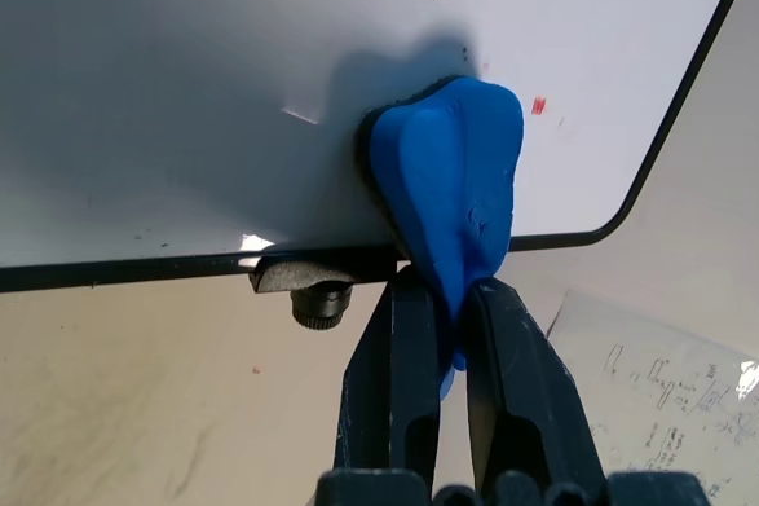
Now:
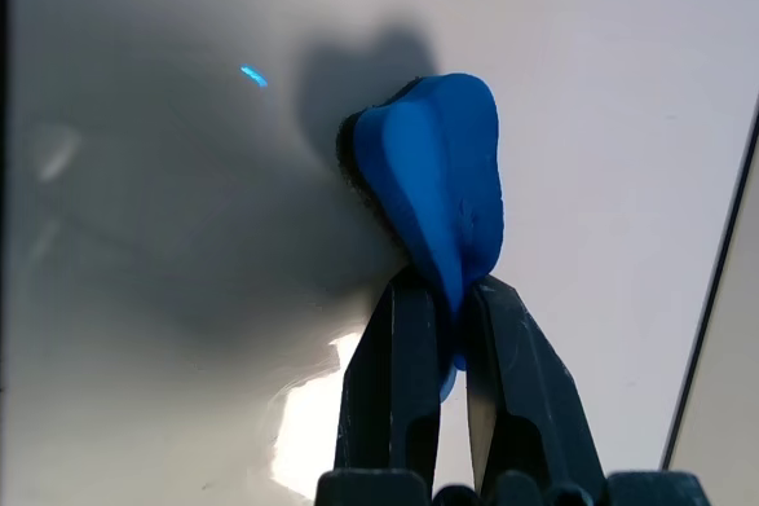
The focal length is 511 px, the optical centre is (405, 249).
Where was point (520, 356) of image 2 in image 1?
on the gripper
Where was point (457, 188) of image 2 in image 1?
moved
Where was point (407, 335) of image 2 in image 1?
on the gripper
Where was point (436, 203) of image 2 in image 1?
moved
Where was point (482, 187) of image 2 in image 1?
moved
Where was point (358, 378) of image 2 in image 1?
on the gripper
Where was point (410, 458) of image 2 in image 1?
on the gripper
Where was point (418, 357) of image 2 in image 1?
on the gripper
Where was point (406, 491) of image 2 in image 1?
on the gripper
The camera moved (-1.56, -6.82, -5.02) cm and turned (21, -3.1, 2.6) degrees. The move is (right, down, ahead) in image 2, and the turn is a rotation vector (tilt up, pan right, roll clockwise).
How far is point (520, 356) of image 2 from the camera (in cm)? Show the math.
Same point in image 1: it moves with the camera, so can't triangulate
Estimated depth ~ 9.2 cm
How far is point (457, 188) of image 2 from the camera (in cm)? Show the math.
Same point in image 1: it moved, so can't triangulate
Estimated depth ~ 11.1 cm
